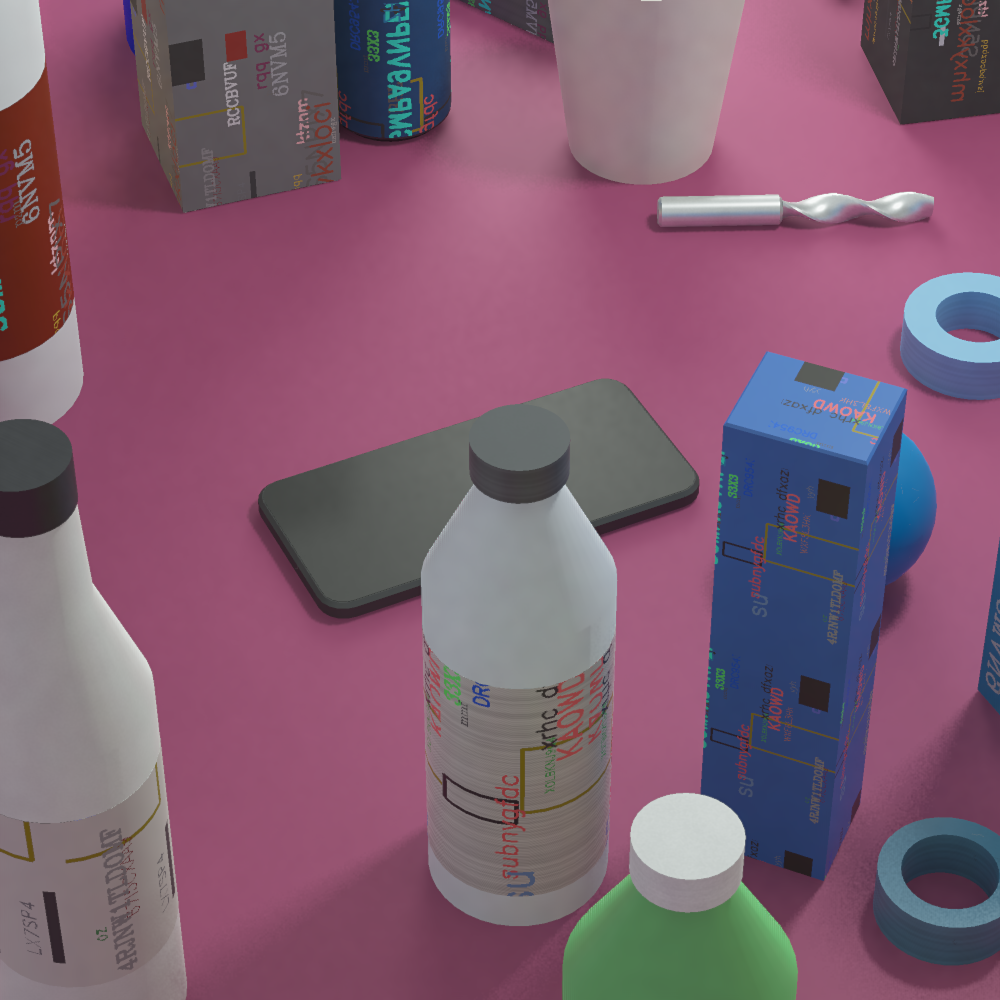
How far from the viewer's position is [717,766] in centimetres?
101.2

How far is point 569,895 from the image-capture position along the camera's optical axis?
101.1 centimetres

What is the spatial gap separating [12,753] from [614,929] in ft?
0.60

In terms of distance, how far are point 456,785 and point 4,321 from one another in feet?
0.96

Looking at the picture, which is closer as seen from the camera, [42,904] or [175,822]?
[42,904]

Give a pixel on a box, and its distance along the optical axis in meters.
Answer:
(799,604), 0.949 meters

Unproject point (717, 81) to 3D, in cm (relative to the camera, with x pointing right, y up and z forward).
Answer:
(9.1, 17.5, 129.0)

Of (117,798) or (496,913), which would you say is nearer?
(117,798)

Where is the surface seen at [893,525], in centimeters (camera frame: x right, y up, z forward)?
(13.9, -0.9, 108.7)

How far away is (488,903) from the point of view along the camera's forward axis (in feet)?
3.31

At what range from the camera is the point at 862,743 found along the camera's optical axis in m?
1.02

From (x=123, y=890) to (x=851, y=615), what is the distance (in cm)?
23.6

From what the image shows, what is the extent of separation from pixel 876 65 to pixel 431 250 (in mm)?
233

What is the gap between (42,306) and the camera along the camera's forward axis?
3.818 ft

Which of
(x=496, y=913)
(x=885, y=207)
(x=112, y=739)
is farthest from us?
(x=885, y=207)

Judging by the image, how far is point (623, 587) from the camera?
1132mm

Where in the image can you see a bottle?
(518,681)

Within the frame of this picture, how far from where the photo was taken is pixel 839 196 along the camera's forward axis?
1289mm

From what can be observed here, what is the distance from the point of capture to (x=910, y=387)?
1216 mm
